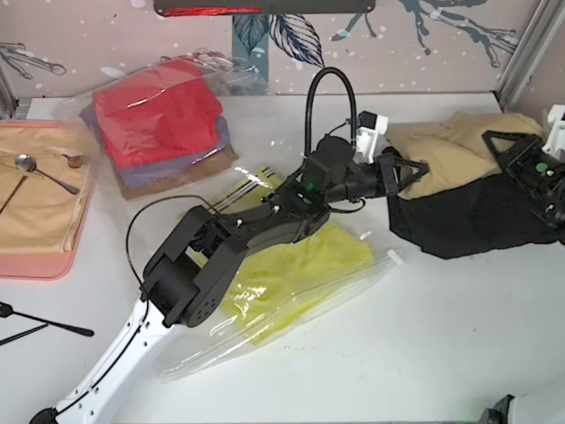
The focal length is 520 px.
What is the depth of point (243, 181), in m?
1.019
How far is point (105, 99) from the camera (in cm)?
110.9
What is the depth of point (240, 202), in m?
0.994
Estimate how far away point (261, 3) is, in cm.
92.4
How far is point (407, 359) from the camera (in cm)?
86.5
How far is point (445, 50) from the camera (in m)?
1.206
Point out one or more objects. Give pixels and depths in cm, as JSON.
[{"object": "clear plastic vacuum bag", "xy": [155, 125], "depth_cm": 105.9}, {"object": "pink tray", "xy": [21, 211], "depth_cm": 103.3}, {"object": "metal spoon on tray", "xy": [30, 166], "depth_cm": 109.5}, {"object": "red folded garment", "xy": [164, 111], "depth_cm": 107.6}, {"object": "tan cloth on tray", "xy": [31, 184], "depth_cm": 107.8}]
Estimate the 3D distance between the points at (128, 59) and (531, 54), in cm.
89.9
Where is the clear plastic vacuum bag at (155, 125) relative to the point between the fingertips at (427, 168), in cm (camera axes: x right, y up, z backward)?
-49.3, 7.8, -16.1
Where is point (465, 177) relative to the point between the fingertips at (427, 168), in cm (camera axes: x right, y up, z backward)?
6.2, -1.5, 1.1
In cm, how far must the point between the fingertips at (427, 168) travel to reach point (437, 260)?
18.1
